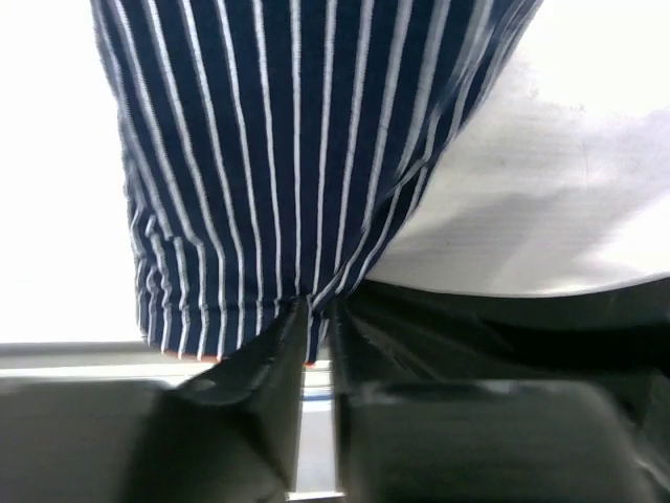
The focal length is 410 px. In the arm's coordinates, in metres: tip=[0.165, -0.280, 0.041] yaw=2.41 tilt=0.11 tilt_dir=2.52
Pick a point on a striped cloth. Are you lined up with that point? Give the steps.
Striped cloth: pixel (293, 157)
Spot straight below the gripper: (317, 289)
Error right in the picture: about -0.005 m
Error up in the picture: about 0.055 m
Picture right, in the arm's axes = (cos(yaw), sin(yaw)) = (cos(2.41), sin(2.41)) = (-0.744, 0.668)
Picture up, in the arm's axes = (-sin(yaw), cos(yaw)) = (-0.668, -0.744)
Move = error right * picture right + error up * picture up = -0.005 * (-0.744, 0.668) + 0.055 * (-0.668, -0.744) = (-0.033, -0.044) m
Target = tip + move = (0.165, -0.280) + (-0.033, -0.044) = (0.132, -0.324) m
Distance to move = sqrt((-0.033)^2 + (-0.044)^2) = 0.055 m
Lined up (within 0.02 m)? 0.055 >= 0.02, so no
